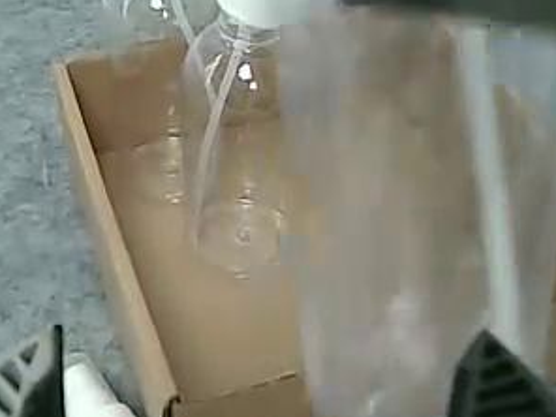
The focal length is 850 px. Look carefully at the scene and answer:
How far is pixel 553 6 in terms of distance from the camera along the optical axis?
7.4 cm

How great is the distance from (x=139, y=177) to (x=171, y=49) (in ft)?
0.218

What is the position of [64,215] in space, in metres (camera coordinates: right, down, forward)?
(-0.085, 0.003, 0.332)

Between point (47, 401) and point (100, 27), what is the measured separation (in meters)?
0.339

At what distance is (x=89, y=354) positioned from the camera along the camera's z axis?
0.945ft

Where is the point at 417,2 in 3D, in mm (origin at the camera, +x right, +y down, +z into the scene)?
(14, -22, 92)

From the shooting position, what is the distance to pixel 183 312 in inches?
11.92

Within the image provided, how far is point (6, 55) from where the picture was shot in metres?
0.401

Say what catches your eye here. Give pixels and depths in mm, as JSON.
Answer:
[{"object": "brown cardboard box", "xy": [108, 224], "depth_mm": 261}]

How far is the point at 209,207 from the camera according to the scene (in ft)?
1.102

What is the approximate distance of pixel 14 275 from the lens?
1.013ft

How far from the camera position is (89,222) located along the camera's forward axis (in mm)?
314

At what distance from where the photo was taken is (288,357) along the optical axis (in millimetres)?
294

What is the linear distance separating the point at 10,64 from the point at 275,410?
9.38 inches
